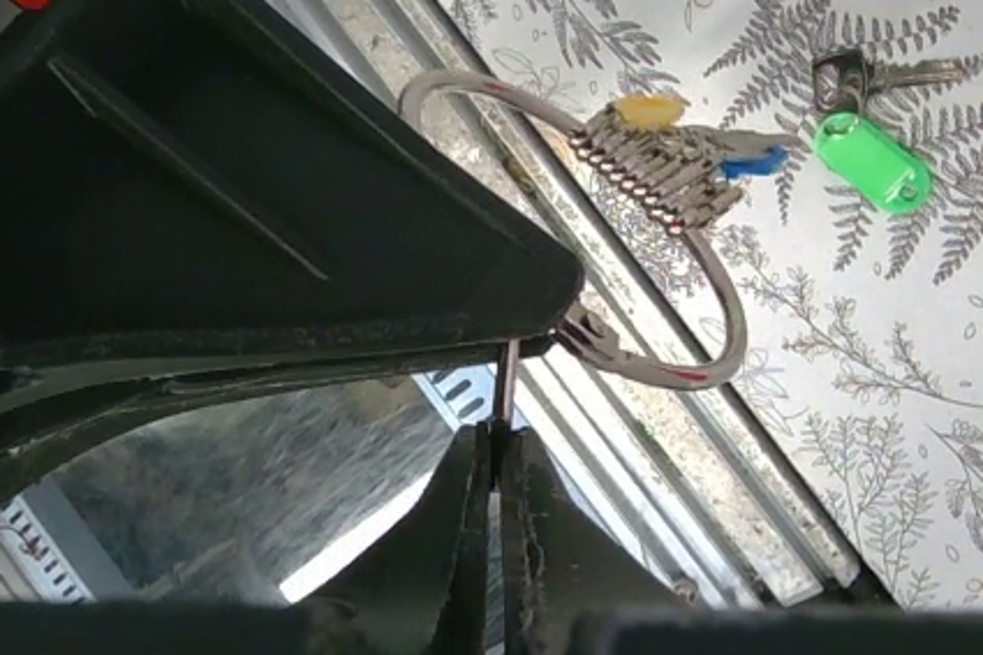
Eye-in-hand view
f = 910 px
- How wide is the green key seen at [852, 144] where the fingers would close on it? Give it in centimetres.
- 2.2 centimetres
- The green key seen at [852, 144] — how long is it?
(A) 4.8 centimetres (B) 18.8 centimetres (C) 9.5 centimetres
- (A) 4.8 centimetres
- camera to the green key seen at [852, 144] distance pls
(A) 68.9 centimetres (B) 35.0 centimetres
- (B) 35.0 centimetres
